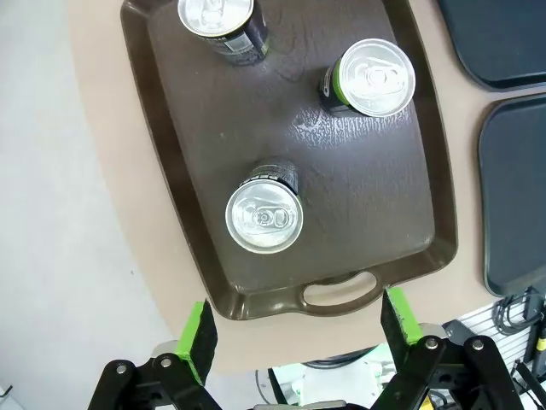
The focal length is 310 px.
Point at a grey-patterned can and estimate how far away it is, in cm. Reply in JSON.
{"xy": [264, 211], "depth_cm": 20.5}
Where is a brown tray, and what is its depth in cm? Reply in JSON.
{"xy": [380, 218], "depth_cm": 32.8}
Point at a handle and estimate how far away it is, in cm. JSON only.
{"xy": [361, 302], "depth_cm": 32.7}
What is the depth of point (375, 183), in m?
0.316
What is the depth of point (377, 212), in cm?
32.6
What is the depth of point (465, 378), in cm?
8.2
